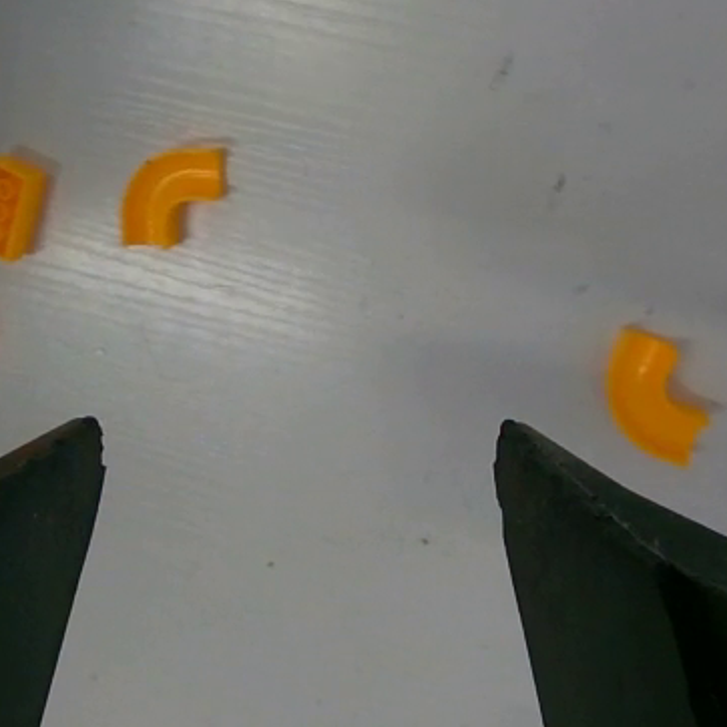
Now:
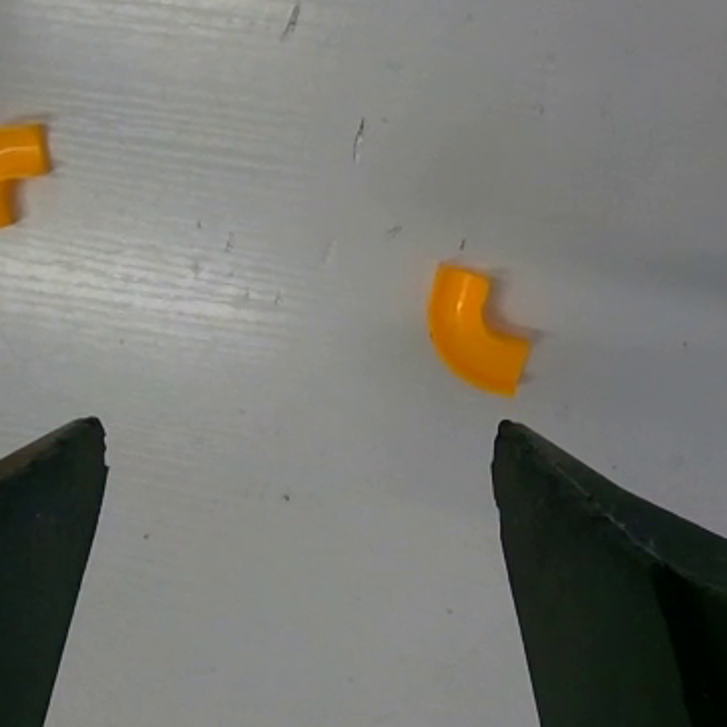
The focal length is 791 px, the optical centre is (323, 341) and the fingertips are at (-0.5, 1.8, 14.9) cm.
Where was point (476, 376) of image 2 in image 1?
[647, 441]
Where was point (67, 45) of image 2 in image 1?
[261, 73]
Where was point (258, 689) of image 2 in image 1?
out of view
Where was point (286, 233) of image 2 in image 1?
[464, 281]
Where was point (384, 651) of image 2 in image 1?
[503, 702]
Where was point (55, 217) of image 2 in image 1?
[223, 242]
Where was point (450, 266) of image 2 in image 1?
[637, 330]
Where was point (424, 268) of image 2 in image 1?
[607, 328]
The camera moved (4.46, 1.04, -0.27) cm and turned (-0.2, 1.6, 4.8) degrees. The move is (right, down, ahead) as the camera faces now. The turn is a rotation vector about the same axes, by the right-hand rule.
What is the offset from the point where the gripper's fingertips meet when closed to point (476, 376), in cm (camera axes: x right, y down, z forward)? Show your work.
Same point in image 1: (647, 441)
Lens distortion: small
With the camera's turn undone = (647, 441) rotated by (0.2, -1.6, -4.8) degrees = (628, 411)
Shift in x = 628 - 476 = 152 px
Pixels from centre = 628 - 323 = 305 px
Depth = (focal length * move right - pixels from centre * move ahead) / shift = (791 * 4.46 - 305 * (-0.27)) / 152 = (3527.86 - (-82.35)) / 152 = 3610.21 / 152 = 23.8 cm
Right of the camera = (x - centre x) * depth / focal length = (476 - 323) * 23.8 / 791 = 4.6 cm
Down from the camera = (y - centre y) * depth / focal length = (376 - 341) * 23.8 / 791 = 1.1 cm
Offset = (right, down, depth) - fingertips = (4.6, 1.1, 23.8) - (-0.5, 1.8, 14.9) = (5.1, -0.7, 8.9) cm
Between the fingers? no
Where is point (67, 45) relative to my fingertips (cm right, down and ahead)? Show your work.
Same point in image 1: (261, 73)
Lens distortion: small
With the camera's turn undone = (261, 73) rotated by (0.2, -1.6, -4.8) degrees = (216, 76)
Shift in x = 216 - 67 = 149 px
Pixels from centre = 216 - 323 = -107 px
Depth = (focal length * move right - pixels from centre * move ahead) / shift = (791 * 4.46 - (-107) * (-0.27)) / 149 = (3527.86 - 28.89) / 149 = 3498.97 / 149 = 23.5 cm
Right of the camera = (x - centre x) * depth / focal length = (67 - 323) * 23.5 / 791 = -7.6 cm
Down from the camera = (y - centre y) * depth / focal length = (45 - 341) * 23.5 / 791 = -8.8 cm
Offset = (right, down, depth) - fingertips = (-7.6, -8.8, 23.5) - (-0.5, 1.8, 14.9) = (-7.1, -10.6, 8.6) cm
Between the fingers? no
